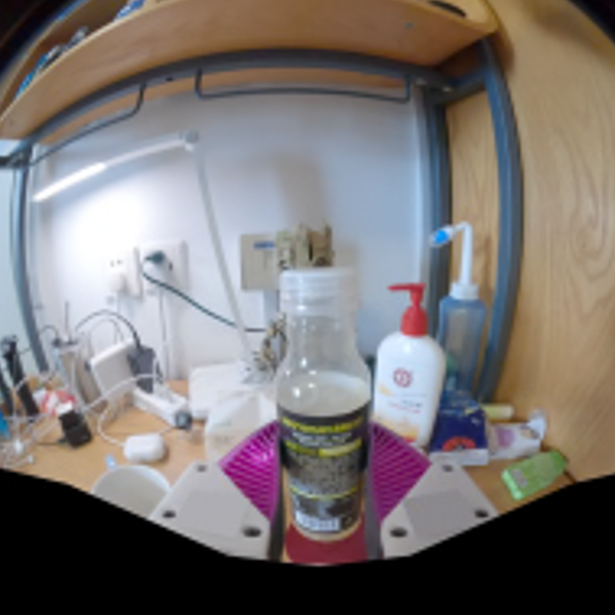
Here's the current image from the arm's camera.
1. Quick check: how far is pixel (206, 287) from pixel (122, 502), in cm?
Close to 36.4 cm.
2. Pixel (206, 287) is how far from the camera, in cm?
That's 46.0 cm.
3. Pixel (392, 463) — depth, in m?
Estimated at 0.096 m.
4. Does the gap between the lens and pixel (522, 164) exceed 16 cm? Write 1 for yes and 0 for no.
1
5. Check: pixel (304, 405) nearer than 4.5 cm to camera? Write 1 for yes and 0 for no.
0
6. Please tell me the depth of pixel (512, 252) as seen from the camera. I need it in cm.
Estimated at 28.3 cm.
